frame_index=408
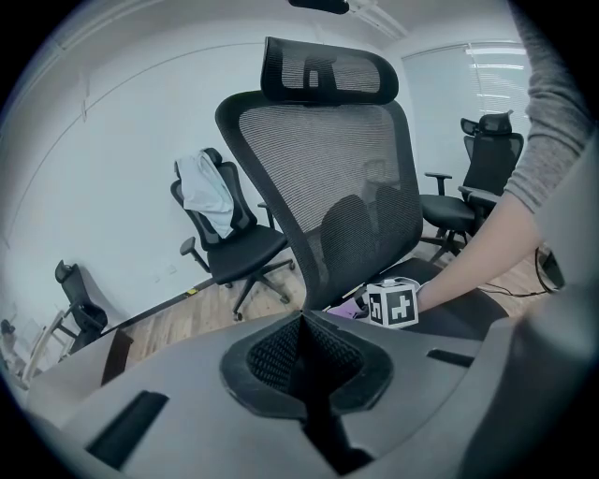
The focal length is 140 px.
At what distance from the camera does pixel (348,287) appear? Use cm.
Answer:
Around 36.3 cm
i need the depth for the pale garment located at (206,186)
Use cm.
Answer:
Around 85.0 cm
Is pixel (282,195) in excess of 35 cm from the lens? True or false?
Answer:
False
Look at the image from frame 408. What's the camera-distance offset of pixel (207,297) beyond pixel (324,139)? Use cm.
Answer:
Around 91.3 cm
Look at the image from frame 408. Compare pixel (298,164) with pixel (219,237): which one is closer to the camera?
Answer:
Pixel (298,164)
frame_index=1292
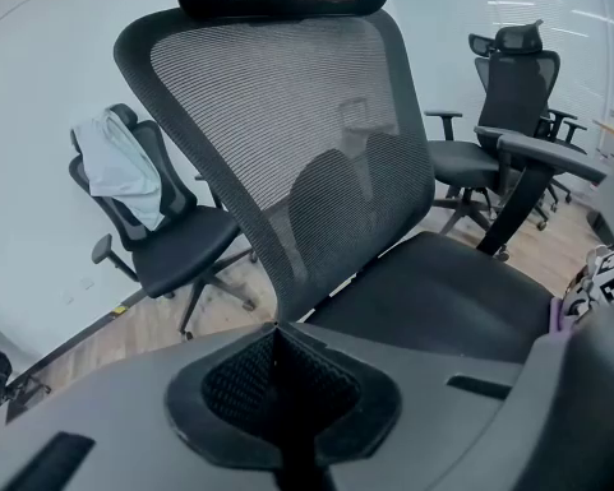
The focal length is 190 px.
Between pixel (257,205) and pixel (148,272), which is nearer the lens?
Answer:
Pixel (257,205)
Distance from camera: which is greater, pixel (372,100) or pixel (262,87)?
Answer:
Pixel (372,100)
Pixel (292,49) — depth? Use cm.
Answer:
Around 19.5 cm
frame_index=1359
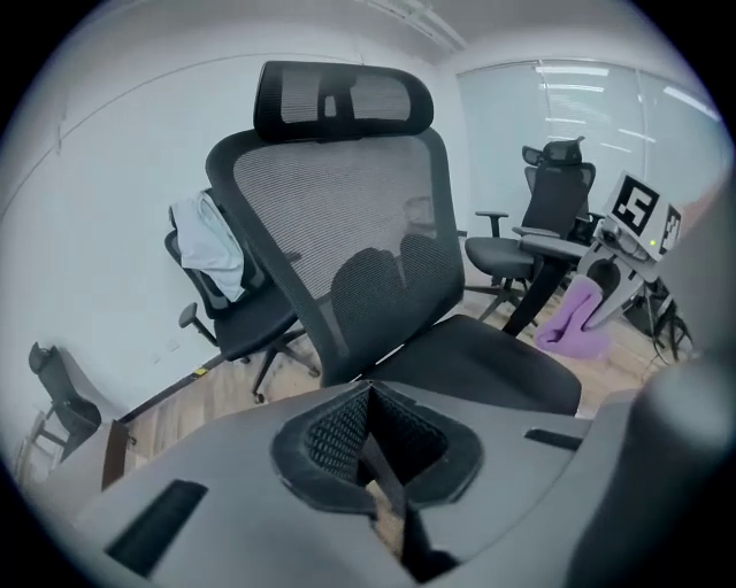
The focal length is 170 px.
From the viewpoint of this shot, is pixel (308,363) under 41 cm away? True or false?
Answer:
False
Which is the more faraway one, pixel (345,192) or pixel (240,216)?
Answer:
Pixel (345,192)
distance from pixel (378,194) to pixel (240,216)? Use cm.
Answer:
Around 24.8 cm
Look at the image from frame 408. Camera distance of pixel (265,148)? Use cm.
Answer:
Around 23.1 cm
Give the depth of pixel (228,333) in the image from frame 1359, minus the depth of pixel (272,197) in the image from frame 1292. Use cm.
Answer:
46.8 cm
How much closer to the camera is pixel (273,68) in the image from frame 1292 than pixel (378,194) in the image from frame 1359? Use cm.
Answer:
12.1 cm
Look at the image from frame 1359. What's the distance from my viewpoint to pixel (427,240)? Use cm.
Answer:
Around 38.3 cm
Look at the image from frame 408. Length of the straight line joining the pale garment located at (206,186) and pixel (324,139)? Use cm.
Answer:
Around 93.2 cm
